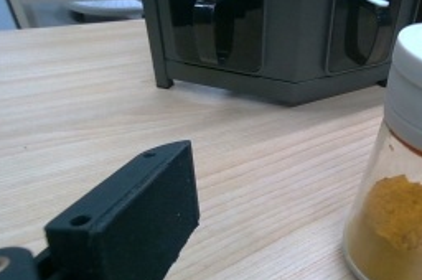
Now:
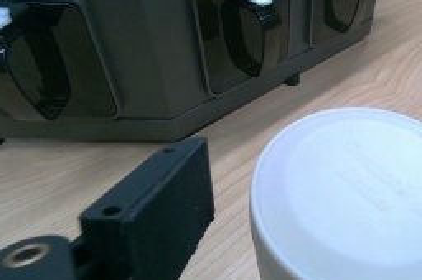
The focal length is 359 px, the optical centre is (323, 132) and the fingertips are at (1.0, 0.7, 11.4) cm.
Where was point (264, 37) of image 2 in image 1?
[377, 32]
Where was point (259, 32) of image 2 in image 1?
[374, 28]
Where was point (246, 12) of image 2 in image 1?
[366, 13]
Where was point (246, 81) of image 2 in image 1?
[354, 68]
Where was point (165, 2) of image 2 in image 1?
out of view
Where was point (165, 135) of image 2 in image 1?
[287, 97]
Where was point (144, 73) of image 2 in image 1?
[285, 40]
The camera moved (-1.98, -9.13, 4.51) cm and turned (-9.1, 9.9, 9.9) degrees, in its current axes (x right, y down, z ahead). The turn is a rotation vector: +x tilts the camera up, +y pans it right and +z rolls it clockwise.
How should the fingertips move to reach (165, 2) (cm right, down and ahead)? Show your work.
In image 1: out of view, so can't triangulate
Depth: about 23.7 cm
Right of the camera = (x - centre x) * depth / focal length = (165 - 323) * 23.7 / 359 = -10.4 cm
Down from the camera = (y - centre y) * depth / focal length = (2 - 132) * 23.7 / 359 = -8.6 cm
From the fingertips = (right, down, depth) - fingertips = (-10.4, -8.6, 23.7) - (1.0, 0.7, 11.4) = (-11.4, -9.3, 12.3) cm
Would the fingertips close on that exact spot? no
